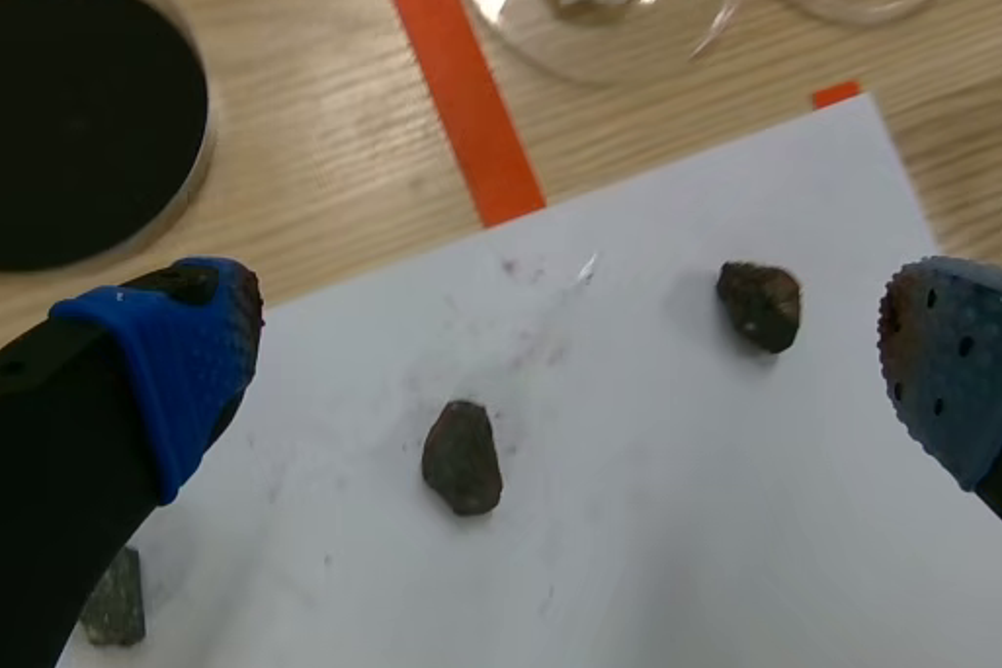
Give three numbers, x, y, z, in cm: the position of the small dark rock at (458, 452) relative to the camera, with axes x right, y down, z forward.
=> (-1.2, 3.8, 19.1)
Provide the 3D position vector of the black disc in the camera's frame, axes x right, y down, z forward, in cm.
=> (-12.2, -5.0, 20.0)
